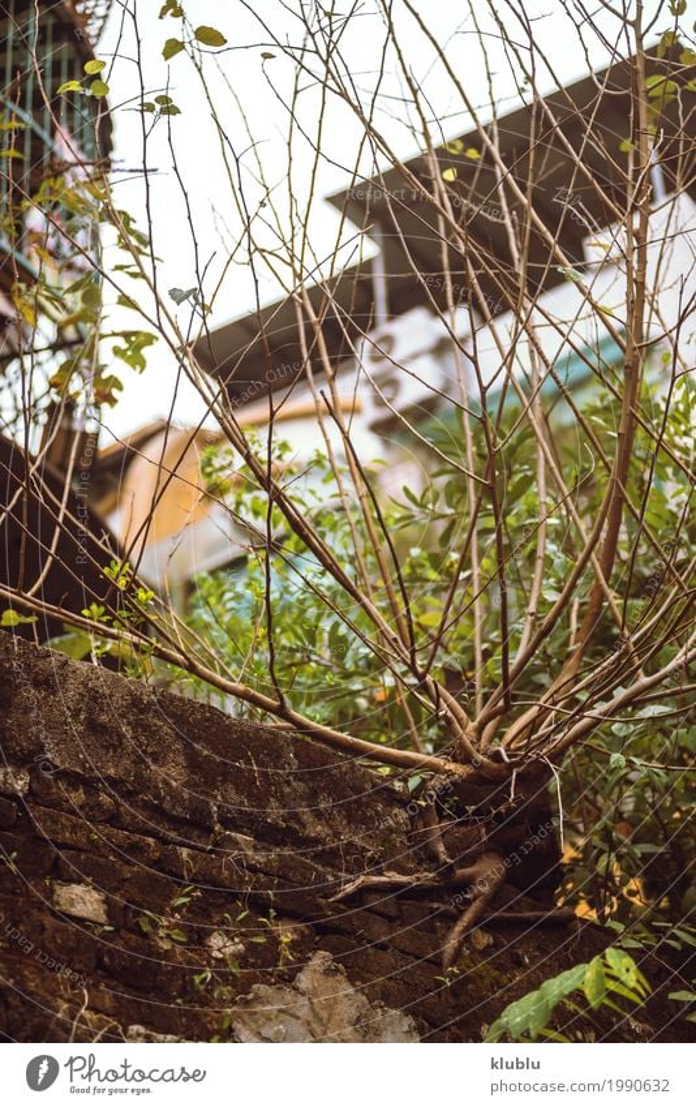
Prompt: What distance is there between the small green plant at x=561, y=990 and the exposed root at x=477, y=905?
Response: Approximately 0.51 m.

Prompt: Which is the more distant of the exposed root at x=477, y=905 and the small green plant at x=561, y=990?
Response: It would be the exposed root.

